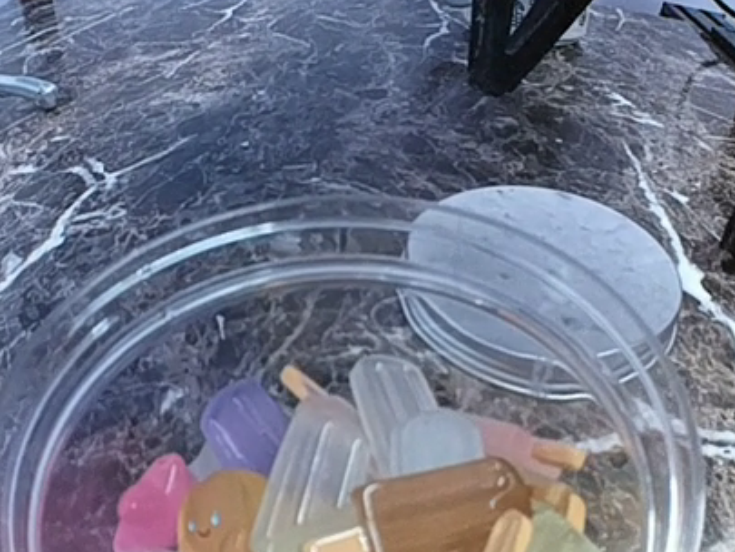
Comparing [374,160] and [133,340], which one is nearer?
[133,340]

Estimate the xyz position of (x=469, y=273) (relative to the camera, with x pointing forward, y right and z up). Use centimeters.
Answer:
(17.0, 2.8, 0.1)

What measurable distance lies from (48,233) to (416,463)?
0.173 metres

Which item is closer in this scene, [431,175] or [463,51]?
[431,175]

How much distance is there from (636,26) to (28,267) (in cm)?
47.2

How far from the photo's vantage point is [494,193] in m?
0.201

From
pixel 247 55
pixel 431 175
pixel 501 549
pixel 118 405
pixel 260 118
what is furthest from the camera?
pixel 247 55

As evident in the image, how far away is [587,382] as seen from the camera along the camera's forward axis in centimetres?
14.6

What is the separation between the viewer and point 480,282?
0.167 metres

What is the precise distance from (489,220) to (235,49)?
244mm

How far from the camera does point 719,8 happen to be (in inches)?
21.98

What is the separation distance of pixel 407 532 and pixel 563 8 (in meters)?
0.170

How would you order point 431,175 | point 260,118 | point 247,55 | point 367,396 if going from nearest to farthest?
point 367,396
point 431,175
point 260,118
point 247,55

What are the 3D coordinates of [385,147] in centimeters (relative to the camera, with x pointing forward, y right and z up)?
(25.3, 0.8, 5.2)

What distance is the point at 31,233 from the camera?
8.00 inches

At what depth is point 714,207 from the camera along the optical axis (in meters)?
0.225

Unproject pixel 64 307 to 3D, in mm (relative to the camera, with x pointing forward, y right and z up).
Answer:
(170, -90, -9)

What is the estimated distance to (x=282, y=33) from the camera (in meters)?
0.391

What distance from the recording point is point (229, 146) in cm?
25.6

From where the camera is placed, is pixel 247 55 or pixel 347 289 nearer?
pixel 347 289

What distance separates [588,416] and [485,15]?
0.374 ft

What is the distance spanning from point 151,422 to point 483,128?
0.646 ft

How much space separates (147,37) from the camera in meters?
0.397
